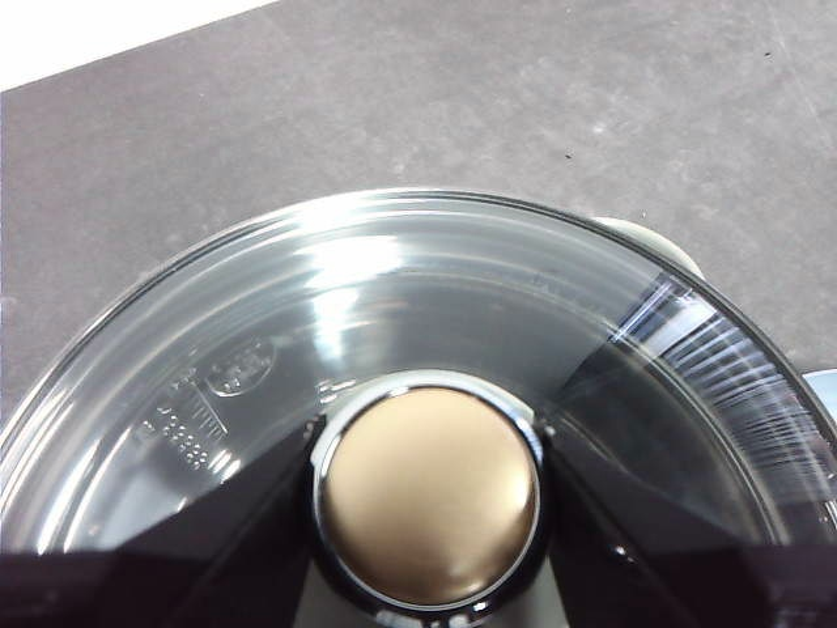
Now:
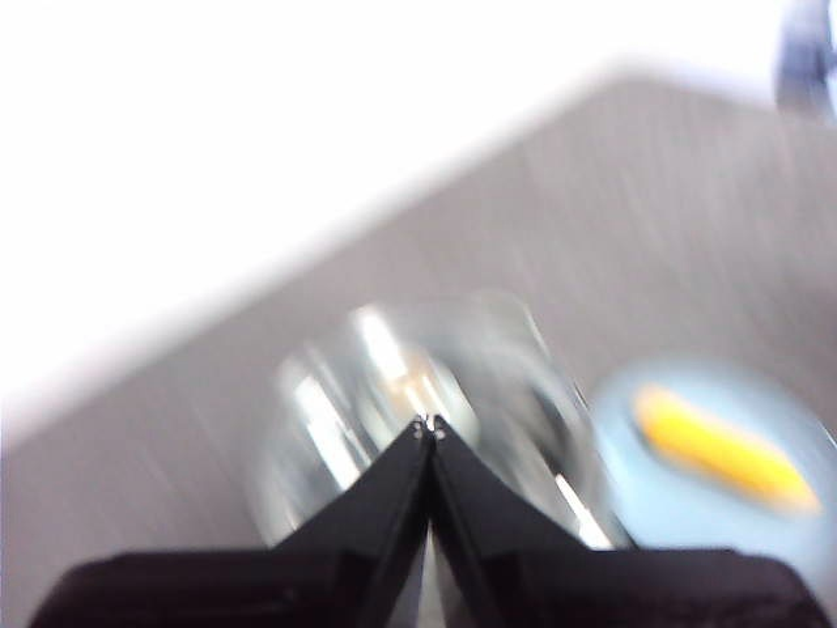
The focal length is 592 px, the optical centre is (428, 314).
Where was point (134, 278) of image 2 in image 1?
out of view
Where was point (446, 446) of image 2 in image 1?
on the gripper
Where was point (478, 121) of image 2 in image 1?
out of view
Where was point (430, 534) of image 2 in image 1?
on the gripper
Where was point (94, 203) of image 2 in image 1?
out of view
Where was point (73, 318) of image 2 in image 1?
out of view
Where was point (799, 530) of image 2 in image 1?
out of view
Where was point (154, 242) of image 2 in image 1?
out of view
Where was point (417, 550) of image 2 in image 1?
on the gripper
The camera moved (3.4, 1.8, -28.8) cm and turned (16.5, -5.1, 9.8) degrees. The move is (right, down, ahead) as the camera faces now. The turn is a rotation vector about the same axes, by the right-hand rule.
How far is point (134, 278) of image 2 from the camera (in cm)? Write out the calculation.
Same point in image 1: out of view, so can't triangulate
Depth by eye ≈ 74.1 cm
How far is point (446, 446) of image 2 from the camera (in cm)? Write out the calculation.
Same point in image 1: it moves with the camera, so can't triangulate
Depth by eye ≈ 11.2 cm
